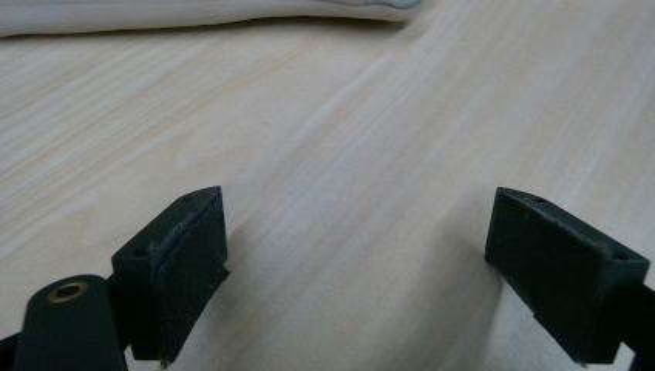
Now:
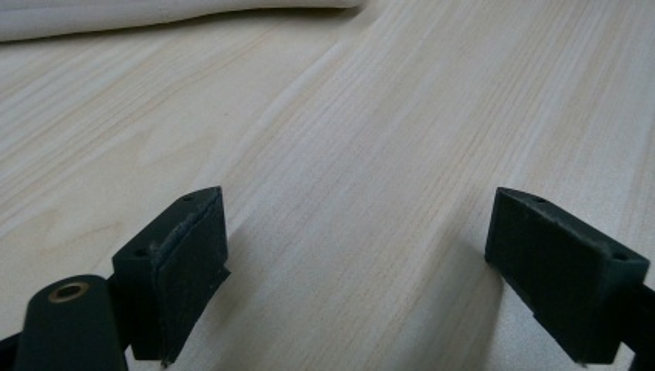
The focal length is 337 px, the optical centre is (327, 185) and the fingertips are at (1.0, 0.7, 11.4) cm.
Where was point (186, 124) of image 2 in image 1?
[224, 130]
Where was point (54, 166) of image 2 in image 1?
[94, 163]
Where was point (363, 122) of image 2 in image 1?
[405, 141]
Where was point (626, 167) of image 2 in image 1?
out of view
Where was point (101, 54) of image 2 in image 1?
[145, 53]
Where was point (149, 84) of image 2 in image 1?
[190, 86]
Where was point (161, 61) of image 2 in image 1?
[203, 63]
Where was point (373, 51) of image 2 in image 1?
[419, 68]
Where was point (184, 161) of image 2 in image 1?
[221, 168]
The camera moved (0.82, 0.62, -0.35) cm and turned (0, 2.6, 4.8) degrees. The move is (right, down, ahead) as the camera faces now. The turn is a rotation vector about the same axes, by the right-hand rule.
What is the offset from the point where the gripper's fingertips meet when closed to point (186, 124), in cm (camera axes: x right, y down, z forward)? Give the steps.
Same point in image 1: (224, 130)
Lens distortion: small
Without the rotation = (224, 130) rotated by (0, -2.6, -4.8) degrees = (203, 139)
Disparity in x = 203 - 186 = 17 px
Pixels from centre = 203 - 327 = -124 px
Depth = (focal length * move right - pixels from centre * move ahead) / disparity = (337 * 0.82 - (-124) * (-0.35)) / 17 = (276.34 - 43.4) / 17 = 232.94 / 17 = 13.7 cm
Right of the camera = (x - centre x) * depth / focal length = (186 - 327) * 13.7 / 337 = -5.7 cm
Down from the camera = (y - centre y) * depth / focal length = (124 - 185) * 13.7 / 337 = -2.5 cm
From the fingertips = (right, down, depth) - fingertips = (-5.7, -2.5, 13.7) - (1.0, 0.7, 11.4) = (-6.7, -3.2, 2.3) cm
Would the fingertips close on that exact spot? no
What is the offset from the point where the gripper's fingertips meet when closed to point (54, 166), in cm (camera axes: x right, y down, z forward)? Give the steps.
Same point in image 1: (94, 163)
Lens distortion: small
Without the rotation = (94, 163) rotated by (0, -2.6, -4.8) degrees = (70, 183)
Disparity in y = 183 - 166 = 17 px
Pixels from centre = 183 - 185 = -2 px
Depth = (focal length * move down - pixels from centre * move ahead) / disparity = (337 * 0.62 - (-2) * (-0.35)) / 17 = (208.94 - 0.7) / 17 = 208.24 / 17 = 12.2 cm
Right of the camera = (x - centre x) * depth / focal length = (54 - 327) * 12.2 / 337 = -9.9 cm
Down from the camera = (y - centre y) * depth / focal length = (166 - 185) * 12.2 / 337 = -0.7 cm
From the fingertips = (right, down, depth) - fingertips = (-9.9, -0.7, 12.2) - (1.0, 0.7, 11.4) = (-10.9, -1.4, 0.8) cm
Would the fingertips close on that exact spot? no
